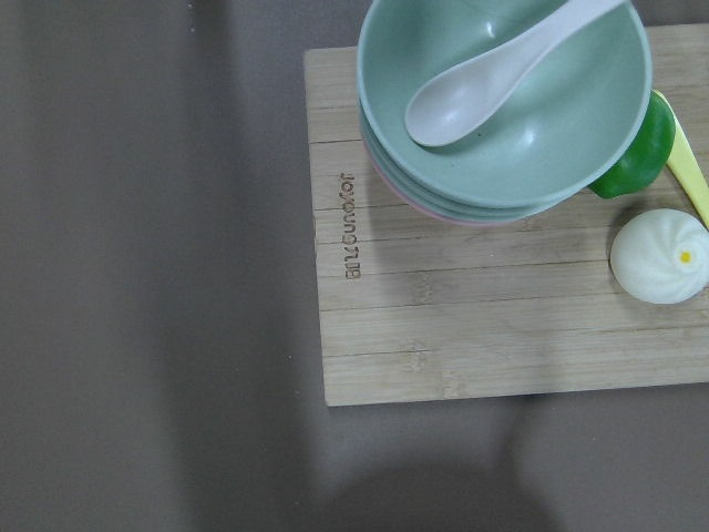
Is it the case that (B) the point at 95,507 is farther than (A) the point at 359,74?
Yes

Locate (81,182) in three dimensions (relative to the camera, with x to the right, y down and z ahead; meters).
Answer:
(-0.190, -0.057, 0.354)

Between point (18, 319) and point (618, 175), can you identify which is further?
point (18, 319)

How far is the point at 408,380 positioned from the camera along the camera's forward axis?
344mm

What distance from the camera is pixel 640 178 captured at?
304 mm

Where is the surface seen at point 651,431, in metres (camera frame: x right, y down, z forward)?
(0.202, 0.114, 0.348)

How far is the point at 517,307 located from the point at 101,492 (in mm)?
312

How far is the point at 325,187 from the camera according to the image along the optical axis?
344 millimetres

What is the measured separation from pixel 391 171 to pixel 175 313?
19.1 centimetres

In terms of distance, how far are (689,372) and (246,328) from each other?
11.88 inches

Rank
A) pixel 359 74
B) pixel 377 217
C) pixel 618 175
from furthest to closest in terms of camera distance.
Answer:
pixel 377 217
pixel 618 175
pixel 359 74

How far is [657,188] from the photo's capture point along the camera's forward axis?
13.53 inches

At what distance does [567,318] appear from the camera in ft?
1.13

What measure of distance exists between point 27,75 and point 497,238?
0.34 m

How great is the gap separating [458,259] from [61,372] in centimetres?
28.3

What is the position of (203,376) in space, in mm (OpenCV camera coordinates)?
(-105, 77, 352)

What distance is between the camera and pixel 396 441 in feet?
1.15

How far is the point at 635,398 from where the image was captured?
34.9cm

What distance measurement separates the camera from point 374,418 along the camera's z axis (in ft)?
1.15

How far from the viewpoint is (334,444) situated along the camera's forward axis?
0.35 m

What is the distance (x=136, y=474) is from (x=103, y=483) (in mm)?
24

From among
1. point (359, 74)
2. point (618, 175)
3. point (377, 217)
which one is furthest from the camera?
point (377, 217)
